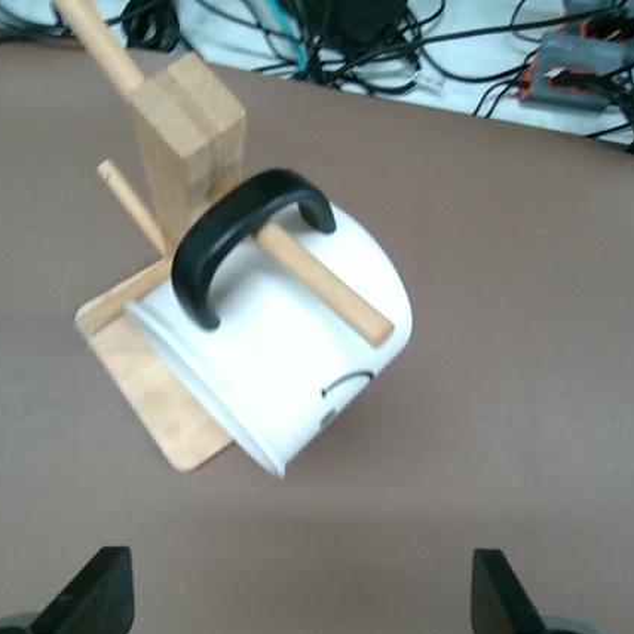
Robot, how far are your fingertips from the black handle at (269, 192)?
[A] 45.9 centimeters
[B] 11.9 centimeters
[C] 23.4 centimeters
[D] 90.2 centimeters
[B]
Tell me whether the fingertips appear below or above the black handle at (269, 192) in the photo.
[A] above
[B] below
[B]
